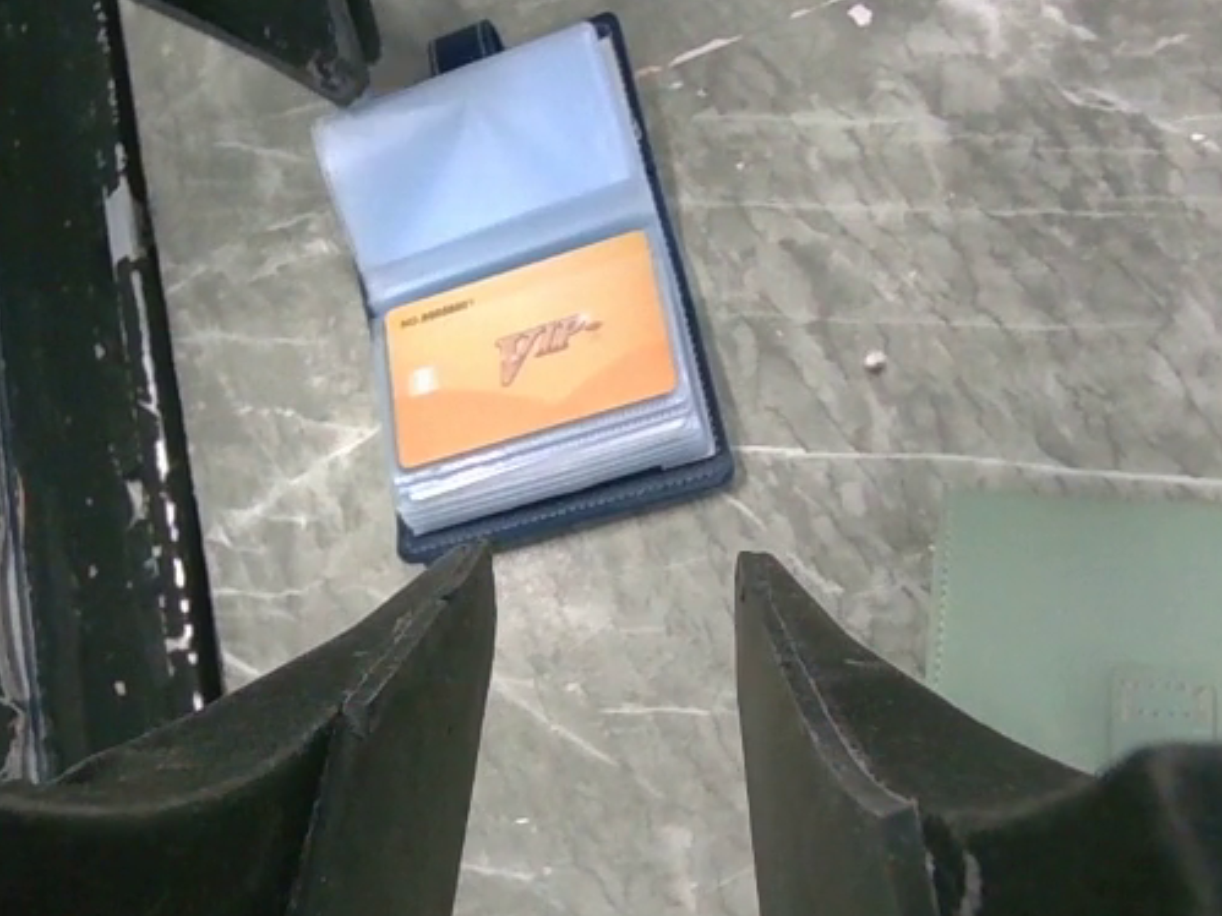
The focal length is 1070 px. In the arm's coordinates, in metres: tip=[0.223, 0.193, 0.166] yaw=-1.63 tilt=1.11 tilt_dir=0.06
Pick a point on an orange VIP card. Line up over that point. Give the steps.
Orange VIP card: pixel (525, 351)
Spot straight below the gripper: (767, 633)
Gap right in the picture ~ -0.066 m
Gap up in the picture ~ 0.081 m
Picture right, in the arm's axes = (cos(yaw), sin(yaw)) = (cos(-1.63), sin(-1.63)) = (-0.059, -0.998)
Picture up, in the arm's axes = (-sin(yaw), cos(yaw)) = (0.998, -0.059)
Move = gap right * picture right + gap up * picture up = -0.066 * (-0.059, -0.998) + 0.081 * (0.998, -0.059) = (0.085, 0.061) m
Target = tip + move = (0.223, 0.193) + (0.085, 0.061) = (0.308, 0.254) m
Length of the move = sqrt(0.085**2 + 0.061**2) = 0.105 m
Lined up before the move (within 0.02 m)? 0.105 >= 0.02, so no
